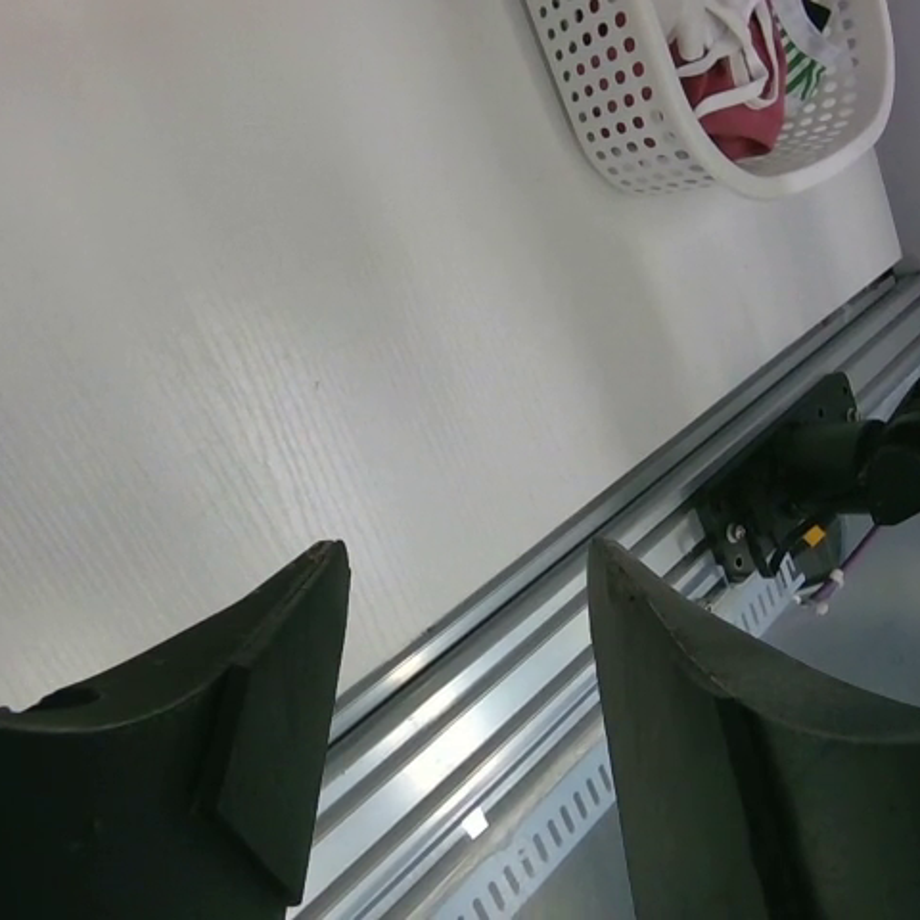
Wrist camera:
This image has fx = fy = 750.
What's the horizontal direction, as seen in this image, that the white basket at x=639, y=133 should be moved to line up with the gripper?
Left.

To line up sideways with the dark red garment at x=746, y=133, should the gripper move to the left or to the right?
Right.

